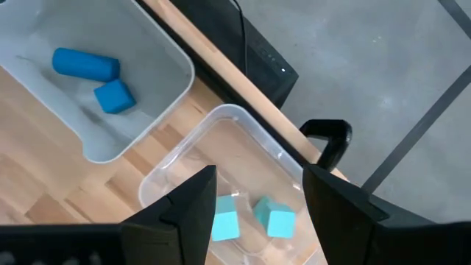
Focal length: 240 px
Question: 1.7 cm: is the blue block near (77,63) wider than that?
Answer: Yes

Question: how far away is the blue block near (77,63) from the camera in this shot
I need it in cm.
Answer: ~26.8 cm

Question: dist the blue block near (77,63) to the teal cube near (226,231)? I need it in cm.
Answer: ~25.2 cm

Question: What's the distance to the teal cube near (226,231) from the camera position? I need it in cm.
Answer: ~26.2 cm

